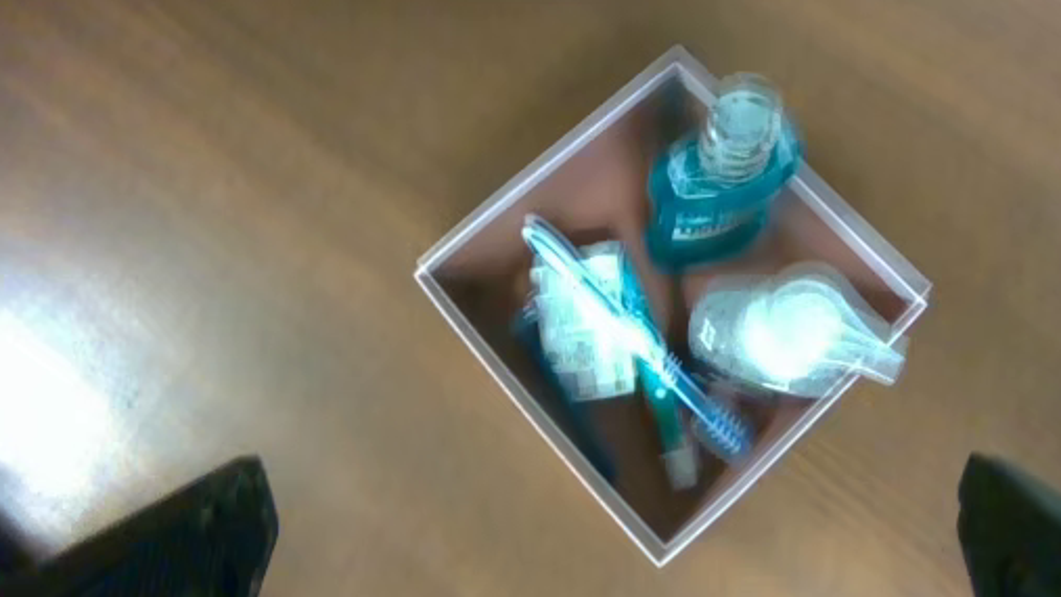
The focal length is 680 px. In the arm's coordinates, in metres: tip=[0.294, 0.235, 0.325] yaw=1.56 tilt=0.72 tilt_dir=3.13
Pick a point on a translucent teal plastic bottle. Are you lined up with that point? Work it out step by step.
Translucent teal plastic bottle: pixel (725, 168)
Where the gripper would land if lowered vertically: (605, 460)
Gap right in the picture ≈ 0.054 m
Gap up in the picture ≈ 0.126 m
Picture right, in the arm's axes = (cos(yaw), sin(yaw)) = (cos(1.56), sin(1.56)) = (0.011, 1.000)
Picture up, in the arm's axes = (-sin(yaw), cos(yaw)) = (-1.000, 0.011)
Move = gap right × picture right + gap up × picture up = 0.054 × (0.011, 1.000) + 0.126 × (-1.000, 0.011) = (-0.125, 0.055) m
New position = tip + move = (0.294, 0.235) + (-0.125, 0.055) = (0.169, 0.290) m
Length of the move = √((-0.125)² + 0.055²) = 0.137 m
Lined up (within 0.02 m)? 0.137 ≥ 0.02, so no
